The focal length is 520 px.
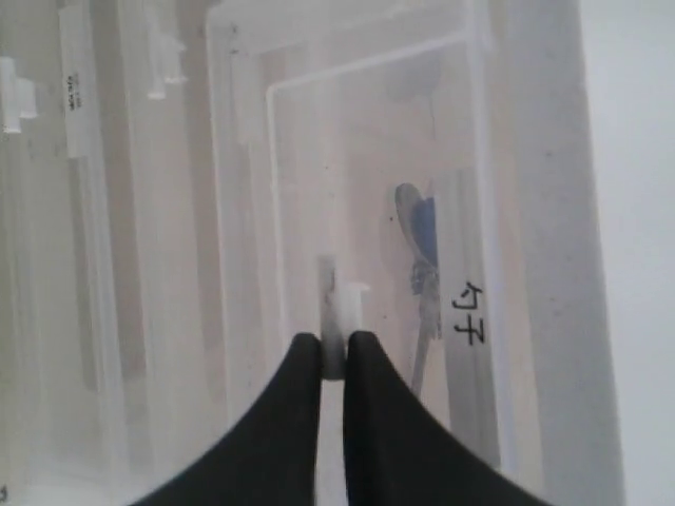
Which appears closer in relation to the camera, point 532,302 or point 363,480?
point 363,480

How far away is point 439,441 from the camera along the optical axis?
2.95 inches

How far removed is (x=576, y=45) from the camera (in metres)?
0.13

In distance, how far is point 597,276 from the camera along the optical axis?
0.13 metres

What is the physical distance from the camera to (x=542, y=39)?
13.2cm

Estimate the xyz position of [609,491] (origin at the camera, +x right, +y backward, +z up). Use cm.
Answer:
(6.6, -12.6, -6.3)

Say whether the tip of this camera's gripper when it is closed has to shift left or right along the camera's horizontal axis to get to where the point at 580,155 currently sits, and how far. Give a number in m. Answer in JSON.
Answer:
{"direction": "right", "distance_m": 0.061}

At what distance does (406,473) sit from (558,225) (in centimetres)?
8.6

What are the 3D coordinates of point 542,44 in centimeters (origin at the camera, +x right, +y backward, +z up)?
(5.2, -13.2, 4.7)

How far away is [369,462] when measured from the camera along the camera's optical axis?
2.74 inches

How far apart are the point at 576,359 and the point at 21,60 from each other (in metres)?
0.24

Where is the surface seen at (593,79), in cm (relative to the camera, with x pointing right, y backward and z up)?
(6.3, -12.8, 3.7)

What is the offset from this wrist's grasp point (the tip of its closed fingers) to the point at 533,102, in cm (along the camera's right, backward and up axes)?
(5.1, -1.3, 6.5)

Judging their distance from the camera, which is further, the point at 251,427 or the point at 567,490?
the point at 567,490

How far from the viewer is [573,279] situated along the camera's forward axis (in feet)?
0.42

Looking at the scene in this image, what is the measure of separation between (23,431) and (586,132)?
0.25m

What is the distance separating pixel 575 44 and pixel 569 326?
6.9 centimetres

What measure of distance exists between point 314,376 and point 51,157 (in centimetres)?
18.6

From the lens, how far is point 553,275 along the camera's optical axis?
0.13 m

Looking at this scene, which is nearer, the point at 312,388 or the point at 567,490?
the point at 312,388

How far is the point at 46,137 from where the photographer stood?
22.6cm

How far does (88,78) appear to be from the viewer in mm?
217

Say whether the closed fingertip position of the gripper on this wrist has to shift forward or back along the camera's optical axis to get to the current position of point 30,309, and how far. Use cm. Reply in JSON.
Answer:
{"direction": "forward", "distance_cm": 11.1}

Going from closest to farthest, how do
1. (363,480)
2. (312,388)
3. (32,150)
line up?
(363,480) → (312,388) → (32,150)

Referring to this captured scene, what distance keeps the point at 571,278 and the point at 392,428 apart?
7.4 centimetres

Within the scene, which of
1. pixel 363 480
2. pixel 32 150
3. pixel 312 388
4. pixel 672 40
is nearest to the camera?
pixel 363 480

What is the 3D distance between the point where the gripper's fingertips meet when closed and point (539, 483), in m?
0.06
